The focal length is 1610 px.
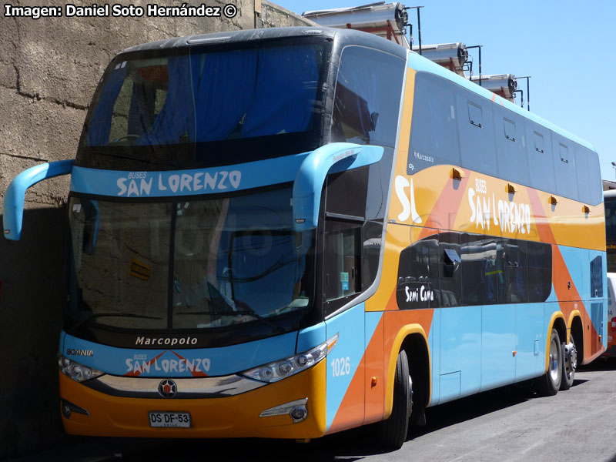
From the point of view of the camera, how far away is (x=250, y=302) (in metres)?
13.9

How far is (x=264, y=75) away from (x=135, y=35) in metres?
5.45

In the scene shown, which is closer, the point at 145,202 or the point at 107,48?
the point at 145,202

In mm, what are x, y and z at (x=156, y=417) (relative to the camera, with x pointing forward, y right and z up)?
(14177, -1335, -1647)

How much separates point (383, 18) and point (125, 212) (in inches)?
1020

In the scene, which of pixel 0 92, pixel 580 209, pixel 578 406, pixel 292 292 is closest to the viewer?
pixel 292 292

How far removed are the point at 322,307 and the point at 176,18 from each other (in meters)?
8.53

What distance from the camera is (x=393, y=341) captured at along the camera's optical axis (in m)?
16.6

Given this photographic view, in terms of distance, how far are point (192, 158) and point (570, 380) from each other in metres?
15.2

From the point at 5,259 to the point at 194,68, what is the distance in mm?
3011

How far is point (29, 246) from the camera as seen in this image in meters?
17.3

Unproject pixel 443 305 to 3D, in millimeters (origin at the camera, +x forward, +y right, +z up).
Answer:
(18884, 1597, -873)

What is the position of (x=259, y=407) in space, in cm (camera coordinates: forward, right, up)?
(1372, -41, -151)

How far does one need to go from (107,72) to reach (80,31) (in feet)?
7.34

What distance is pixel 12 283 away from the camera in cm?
1694

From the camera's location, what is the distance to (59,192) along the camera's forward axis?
18.1 meters

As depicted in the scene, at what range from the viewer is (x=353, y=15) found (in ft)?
134

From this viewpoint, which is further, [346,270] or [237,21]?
[237,21]

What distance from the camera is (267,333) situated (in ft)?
45.2

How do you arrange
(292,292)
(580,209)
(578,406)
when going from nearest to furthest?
(292,292) < (578,406) < (580,209)

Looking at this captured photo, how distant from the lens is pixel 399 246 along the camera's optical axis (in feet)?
55.5

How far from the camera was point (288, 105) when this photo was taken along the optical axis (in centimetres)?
1469
